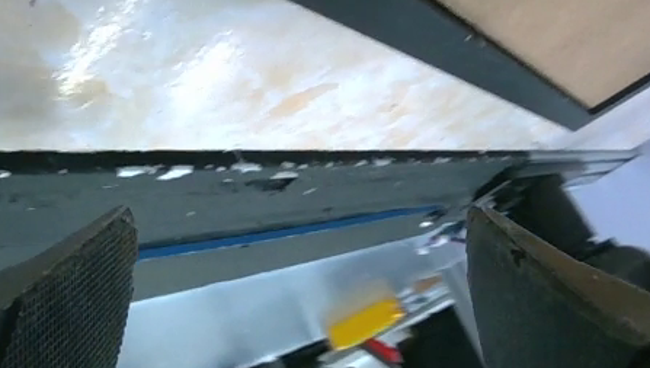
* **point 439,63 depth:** 22 centimetres
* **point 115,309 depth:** 13 centimetres
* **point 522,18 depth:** 22 centimetres
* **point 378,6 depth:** 16 centimetres
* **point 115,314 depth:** 13 centimetres
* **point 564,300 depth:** 10 centimetres
